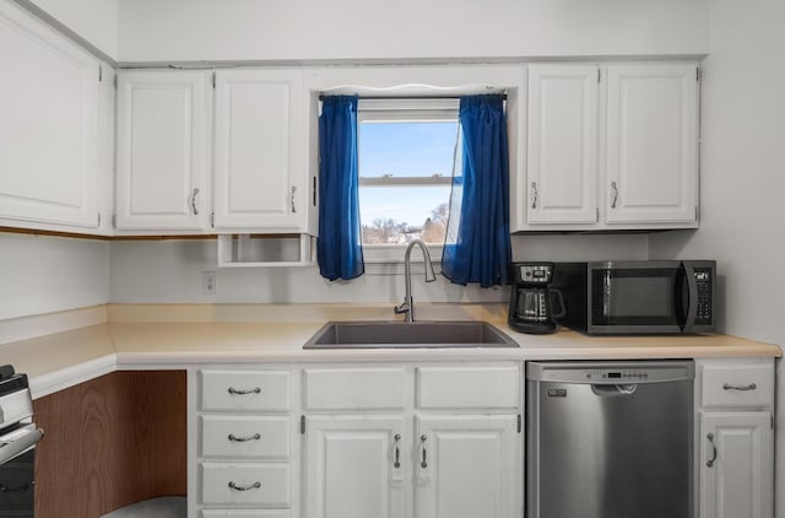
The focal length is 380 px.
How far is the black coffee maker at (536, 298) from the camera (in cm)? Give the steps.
Edges: (536, 262), (536, 334)
True size ≈ 32.2 cm
Size in the image = 334 − 262 = 72 px
Distance from the camera = focal length × true size ÷ size in the image = 380 × 32.2 ÷ 72 = 169.9 cm
